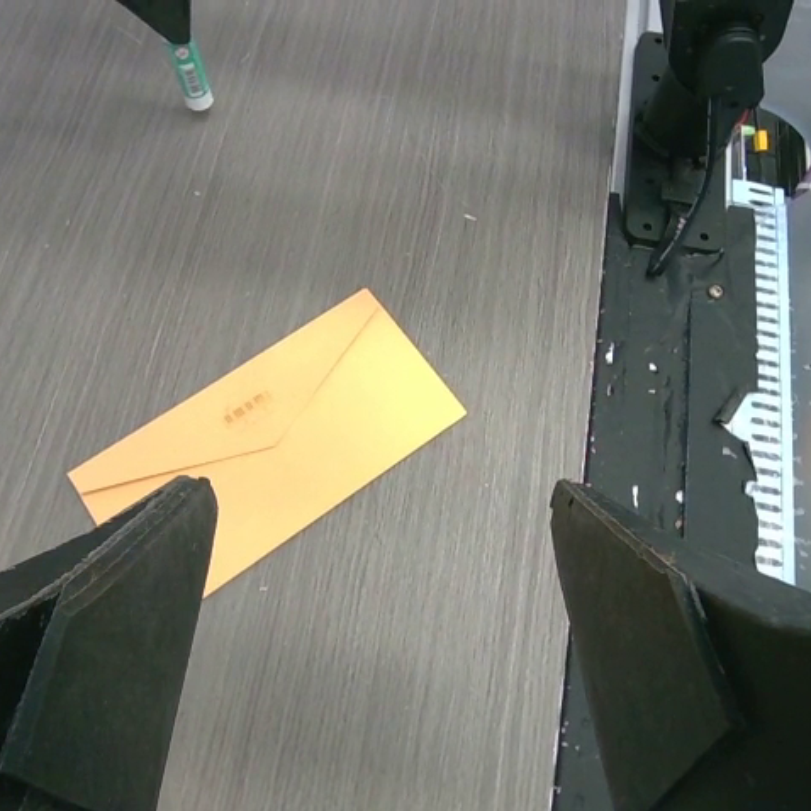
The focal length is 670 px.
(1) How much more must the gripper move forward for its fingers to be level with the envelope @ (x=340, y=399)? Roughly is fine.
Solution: Something like 19 cm.
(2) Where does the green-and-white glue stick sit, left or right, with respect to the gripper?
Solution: Looks like left.
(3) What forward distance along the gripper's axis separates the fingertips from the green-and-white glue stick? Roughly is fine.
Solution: Around 39 cm to go.
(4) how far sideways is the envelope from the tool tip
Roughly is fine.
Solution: 3 cm left or so.
